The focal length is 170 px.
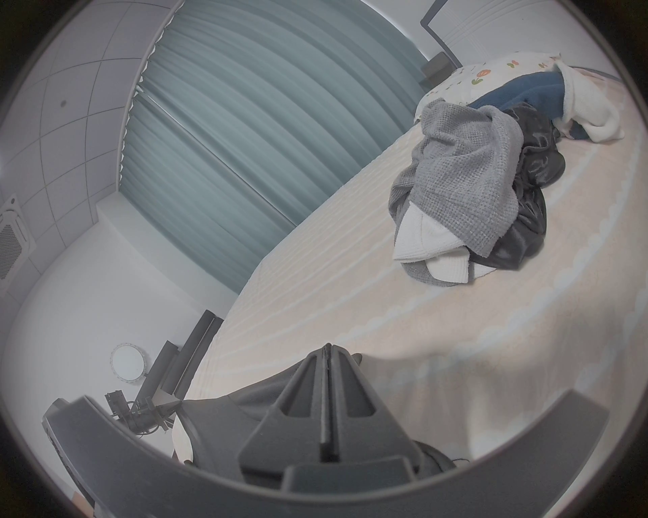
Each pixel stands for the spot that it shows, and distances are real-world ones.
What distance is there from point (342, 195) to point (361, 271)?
66.8 centimetres

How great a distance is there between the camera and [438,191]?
125 mm

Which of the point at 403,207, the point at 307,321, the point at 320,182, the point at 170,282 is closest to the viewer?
the point at 403,207

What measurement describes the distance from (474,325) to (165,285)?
2.831 metres

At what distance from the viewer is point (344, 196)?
2.646ft

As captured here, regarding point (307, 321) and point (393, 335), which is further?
point (307, 321)

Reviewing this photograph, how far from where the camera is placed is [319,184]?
1.423 meters

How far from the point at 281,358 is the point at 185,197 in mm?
2172

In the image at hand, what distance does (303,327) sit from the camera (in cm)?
33.3

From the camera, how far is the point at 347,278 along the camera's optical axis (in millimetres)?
334

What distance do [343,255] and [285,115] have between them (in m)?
1.385

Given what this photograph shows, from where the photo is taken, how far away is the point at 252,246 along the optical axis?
6.381ft

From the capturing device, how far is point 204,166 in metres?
1.396

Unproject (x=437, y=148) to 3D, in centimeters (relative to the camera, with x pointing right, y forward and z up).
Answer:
(12.4, 15.0, 12.0)

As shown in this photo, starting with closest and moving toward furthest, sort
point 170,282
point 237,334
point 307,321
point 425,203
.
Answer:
1. point 425,203
2. point 307,321
3. point 237,334
4. point 170,282

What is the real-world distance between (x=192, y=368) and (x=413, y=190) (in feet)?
8.352

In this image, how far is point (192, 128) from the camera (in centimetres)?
117.3

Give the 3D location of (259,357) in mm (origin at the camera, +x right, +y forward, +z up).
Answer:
(-155, 378, -241)

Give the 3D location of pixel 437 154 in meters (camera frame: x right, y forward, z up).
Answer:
(0.120, 0.147, 0.109)

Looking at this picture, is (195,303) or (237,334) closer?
(237,334)

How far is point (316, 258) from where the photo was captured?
0.532 metres

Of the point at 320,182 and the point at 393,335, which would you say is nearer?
the point at 393,335

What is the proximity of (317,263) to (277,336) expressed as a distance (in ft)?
0.743
